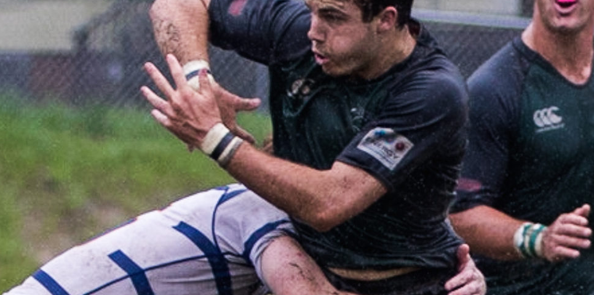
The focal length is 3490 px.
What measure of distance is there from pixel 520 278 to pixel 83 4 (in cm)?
1616

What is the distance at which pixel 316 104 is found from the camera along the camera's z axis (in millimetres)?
9086

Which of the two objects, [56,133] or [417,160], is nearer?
[417,160]

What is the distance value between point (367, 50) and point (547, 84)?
5.85 feet

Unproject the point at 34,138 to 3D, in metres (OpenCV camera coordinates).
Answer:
(-2.00, -0.07, 26.53)

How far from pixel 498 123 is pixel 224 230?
147 centimetres

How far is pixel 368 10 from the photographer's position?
8747 mm

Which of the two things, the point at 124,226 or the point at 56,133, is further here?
the point at 56,133

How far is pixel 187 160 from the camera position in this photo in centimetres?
2686

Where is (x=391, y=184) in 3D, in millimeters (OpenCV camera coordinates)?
(235, 92, 8685)

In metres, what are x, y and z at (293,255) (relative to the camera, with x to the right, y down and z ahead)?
(-0.01, 0.28, 8.87)

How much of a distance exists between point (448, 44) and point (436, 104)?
57.3 ft

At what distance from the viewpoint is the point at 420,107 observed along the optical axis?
28.8 feet

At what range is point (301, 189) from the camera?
8.45 metres

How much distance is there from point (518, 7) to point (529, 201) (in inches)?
653

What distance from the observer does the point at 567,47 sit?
1063cm

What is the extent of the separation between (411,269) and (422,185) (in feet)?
0.73

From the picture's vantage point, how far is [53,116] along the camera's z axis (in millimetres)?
26524

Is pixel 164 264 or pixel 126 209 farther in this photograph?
pixel 126 209

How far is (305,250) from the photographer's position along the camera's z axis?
904 cm

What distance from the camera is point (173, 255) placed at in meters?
9.04
